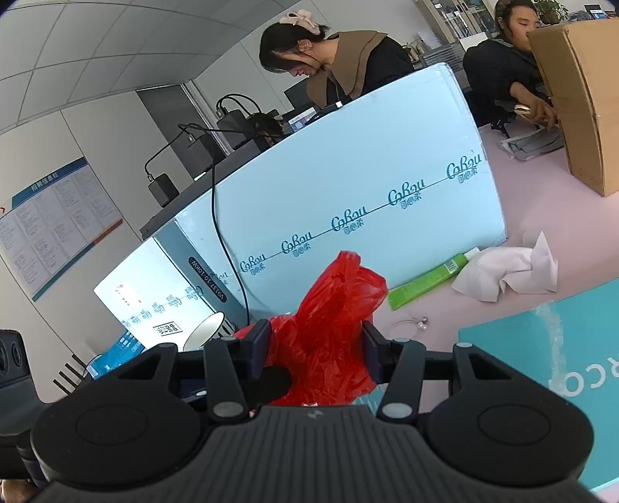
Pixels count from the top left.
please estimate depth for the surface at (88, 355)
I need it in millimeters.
1508
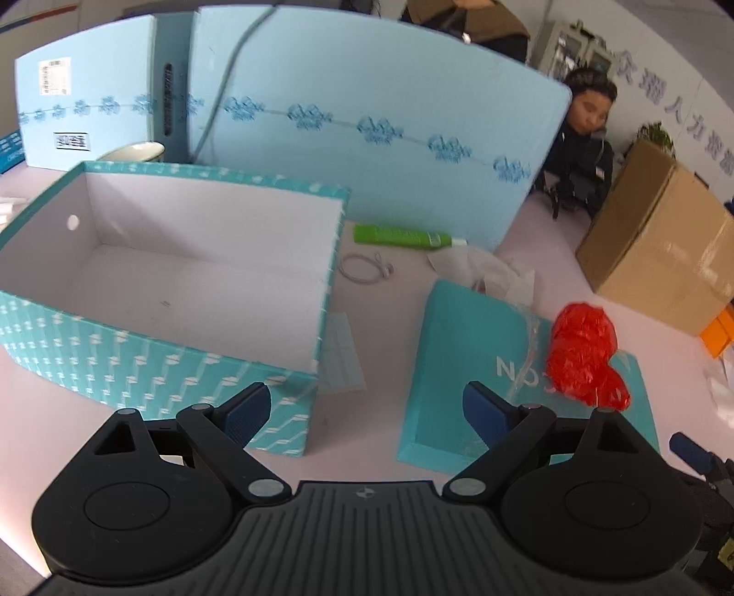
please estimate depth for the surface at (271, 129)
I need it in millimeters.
371
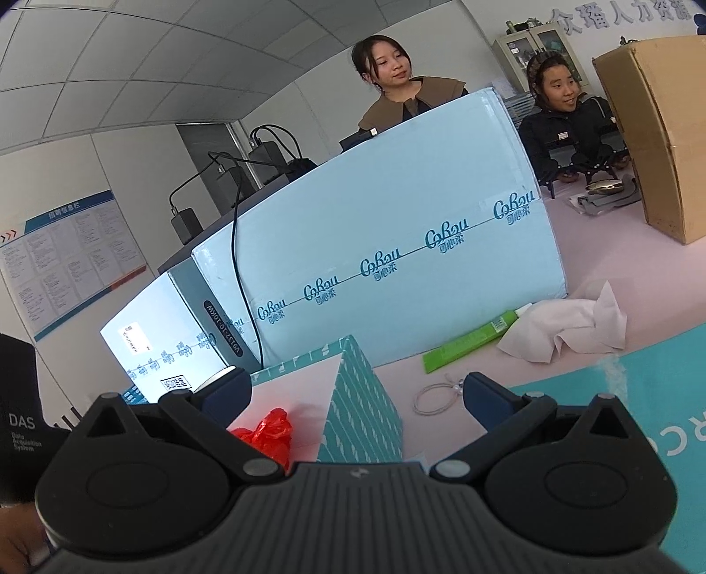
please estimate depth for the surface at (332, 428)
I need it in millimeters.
195
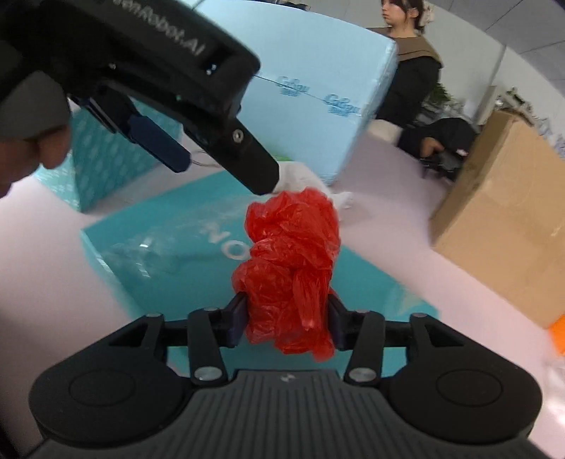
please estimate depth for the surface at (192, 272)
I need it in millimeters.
195
